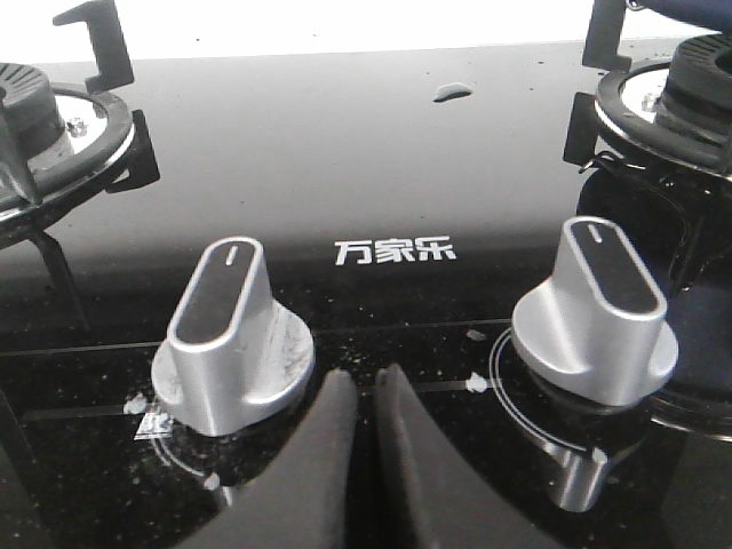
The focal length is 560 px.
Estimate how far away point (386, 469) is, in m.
0.091
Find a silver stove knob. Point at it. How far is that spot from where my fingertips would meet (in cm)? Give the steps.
Where the fingertips would meet: pixel (364, 412), depth ~ 11.6 cm
Silver stove knob: pixel (593, 334), depth ~ 13.8 cm
Ahead = object depth - fingertip depth = 13.8 - 11.6 = 2.2 cm
Right of the fingertips ~ 5.5 cm
Down from the fingertips ~ -1.3 cm
Distance = sqrt(ahead**2 + right**2 + down**2) = sqrt(2.2**2 + 5.5**2 + (-1.3)**2) = 6.1 cm
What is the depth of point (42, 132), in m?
0.297
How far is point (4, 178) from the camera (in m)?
0.252
